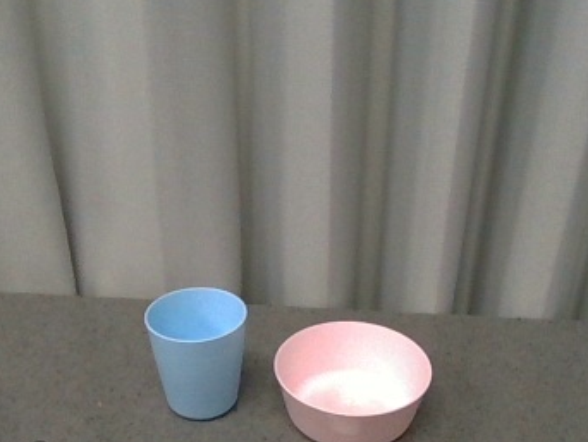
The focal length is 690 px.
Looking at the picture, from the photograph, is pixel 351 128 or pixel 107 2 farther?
pixel 351 128

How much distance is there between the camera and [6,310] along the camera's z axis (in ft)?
2.196

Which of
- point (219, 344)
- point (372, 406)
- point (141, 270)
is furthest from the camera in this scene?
point (141, 270)

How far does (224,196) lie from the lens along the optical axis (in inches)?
25.90

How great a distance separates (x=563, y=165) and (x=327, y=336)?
26.1cm

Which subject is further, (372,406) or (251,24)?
(251,24)

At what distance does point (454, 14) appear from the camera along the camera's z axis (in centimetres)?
58.3

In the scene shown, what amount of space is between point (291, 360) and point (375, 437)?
0.323ft

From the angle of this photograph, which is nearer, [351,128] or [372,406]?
[372,406]

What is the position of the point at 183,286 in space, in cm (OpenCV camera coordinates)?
(-11.3, 6.7, 68.9)

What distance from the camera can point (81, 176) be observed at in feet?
2.177

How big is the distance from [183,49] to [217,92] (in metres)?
0.047

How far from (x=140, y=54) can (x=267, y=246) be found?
220 mm

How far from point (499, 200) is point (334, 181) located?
0.162m

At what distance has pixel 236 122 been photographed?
0.642 metres

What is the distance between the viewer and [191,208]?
0.652m

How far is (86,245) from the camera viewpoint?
27.39 inches

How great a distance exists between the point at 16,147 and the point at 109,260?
0.142 meters

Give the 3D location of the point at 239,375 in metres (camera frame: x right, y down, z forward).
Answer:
(-0.043, 0.122, 0.528)

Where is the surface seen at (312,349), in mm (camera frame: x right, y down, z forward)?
(15, 107, 562)

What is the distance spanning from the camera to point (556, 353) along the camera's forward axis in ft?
2.015

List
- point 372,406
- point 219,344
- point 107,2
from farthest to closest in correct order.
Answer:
point 107,2, point 372,406, point 219,344

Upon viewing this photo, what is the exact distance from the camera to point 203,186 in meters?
0.645
